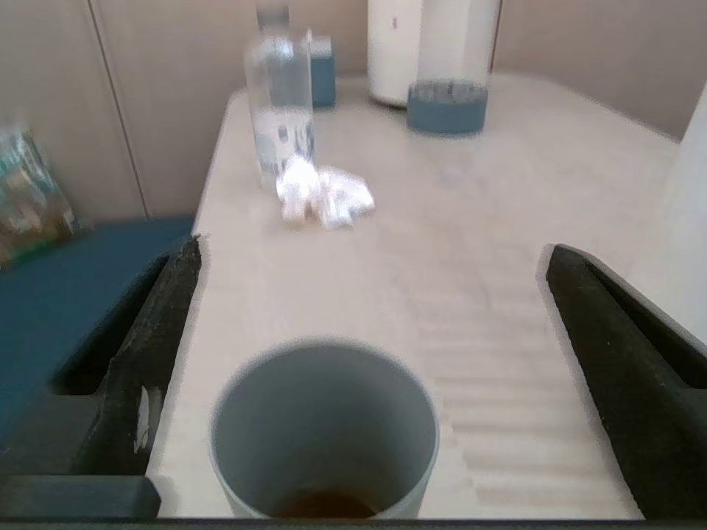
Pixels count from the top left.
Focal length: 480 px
Input: Say which is more distant from the camera: pixel [500, 112] or pixel [109, 261].
Output: pixel [109, 261]
Input: Tell which is farther away: pixel [700, 394] or pixel [4, 248].
Output: pixel [4, 248]
Input: Can you tell how far pixel [448, 340] is from the camera?
Output: 336mm
